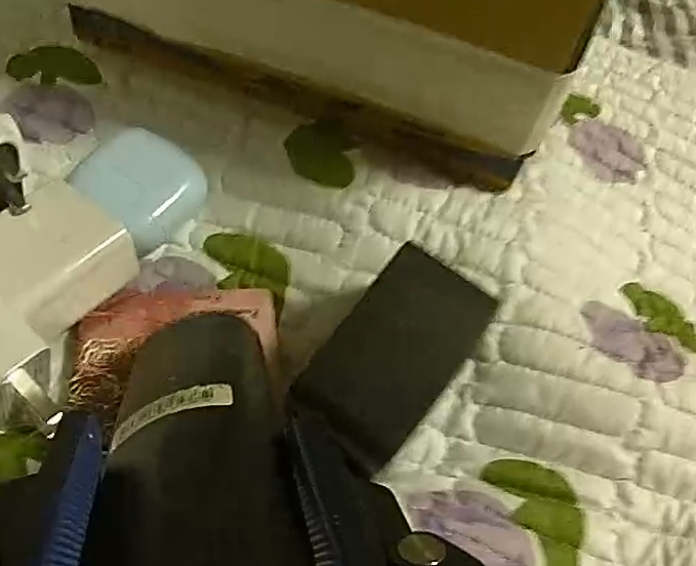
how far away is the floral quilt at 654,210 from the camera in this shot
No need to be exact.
It's roughly 11 in from the lens.
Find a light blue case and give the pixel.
136,187
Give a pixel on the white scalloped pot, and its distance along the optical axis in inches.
This photo doesn't show any white scalloped pot.
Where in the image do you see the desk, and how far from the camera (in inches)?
I can't see the desk here.
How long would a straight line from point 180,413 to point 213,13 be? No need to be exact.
I get 6 in.
